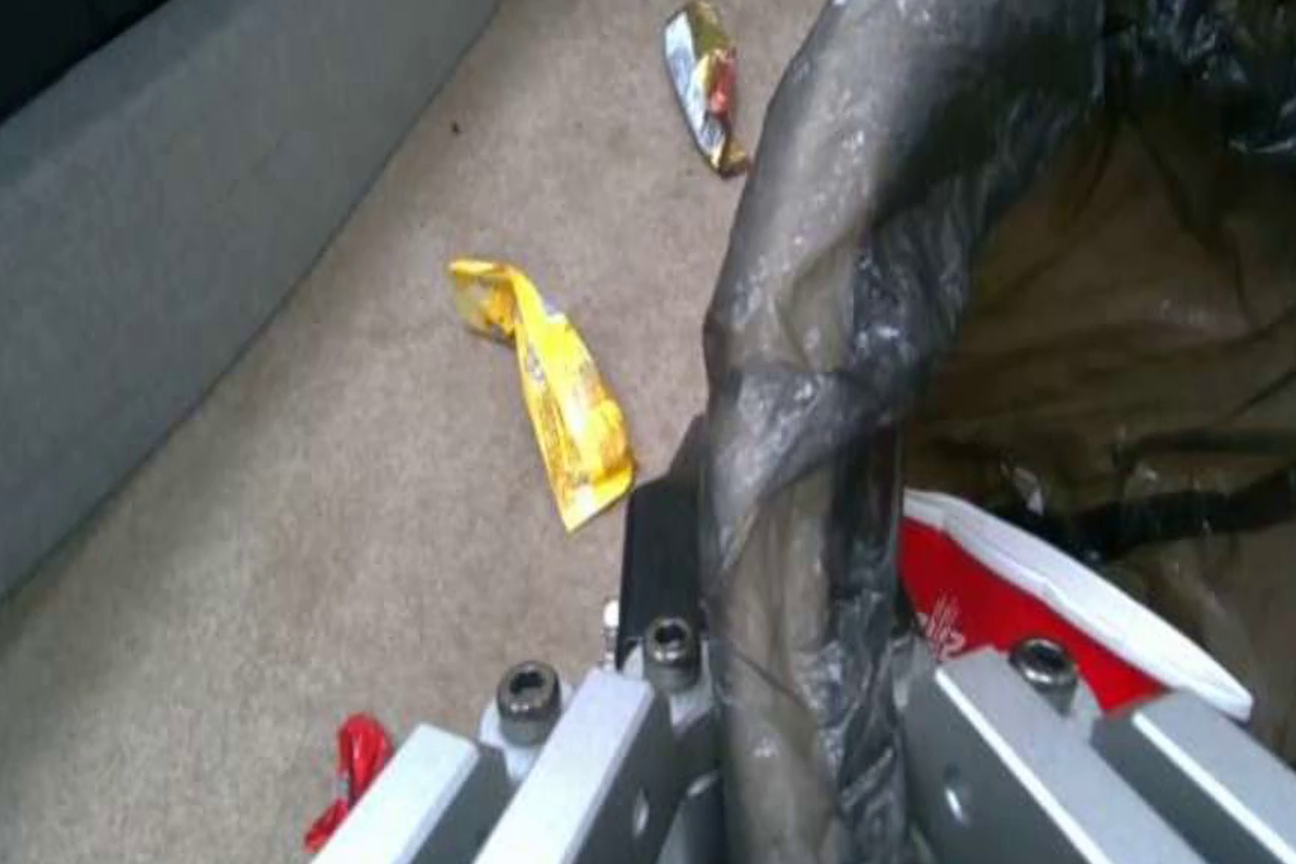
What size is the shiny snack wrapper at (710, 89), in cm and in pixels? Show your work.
Actual size ≈ 17.5 cm
Edge pixels: (685, 5), (735, 172)
Apparent size = √((735 - 685)² + (172 - 5)²) = 174 px
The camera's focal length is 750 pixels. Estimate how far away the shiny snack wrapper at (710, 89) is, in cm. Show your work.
Depth = focal length · actual size / apparent size = 750 · 17.5 / 174 = 75.4 cm
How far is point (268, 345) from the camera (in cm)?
57.3
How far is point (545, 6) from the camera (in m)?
0.847
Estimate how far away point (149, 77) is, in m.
0.431
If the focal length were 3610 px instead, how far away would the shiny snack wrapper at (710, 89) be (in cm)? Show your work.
Depth = focal length · actual size / apparent size = 3610 · 17.5 / 174 = 363.1 cm
